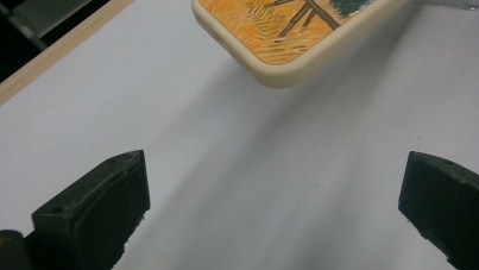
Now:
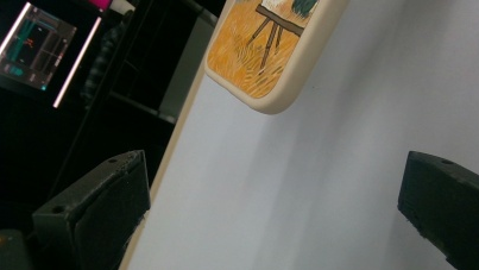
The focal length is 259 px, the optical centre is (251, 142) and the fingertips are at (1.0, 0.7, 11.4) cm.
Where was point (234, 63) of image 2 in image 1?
[243, 16]
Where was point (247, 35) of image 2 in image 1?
out of view
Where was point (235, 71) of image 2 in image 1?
[242, 25]
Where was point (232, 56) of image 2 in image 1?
[241, 8]
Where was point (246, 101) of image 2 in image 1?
[248, 61]
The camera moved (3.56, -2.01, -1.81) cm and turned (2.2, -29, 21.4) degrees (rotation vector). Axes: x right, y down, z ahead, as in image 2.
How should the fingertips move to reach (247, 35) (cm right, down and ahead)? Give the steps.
Match in image 1: out of view, so can't triangulate
Depth by eye ≈ 13.2 cm
Right of the camera = (x - centre x) × depth / focal length = (247 - 251) × 13.2 / 259 = -0.2 cm
Down from the camera = (y - centre y) × depth / focal length = (35 - 142) × 13.2 / 259 = -5.5 cm
From the fingertips = (right, down, depth) - fingertips = (-0.2, -5.5, 13.2) - (1.0, 0.7, 11.4) = (-1.2, -6.2, 1.8) cm
Would the fingertips close on that exact spot? no
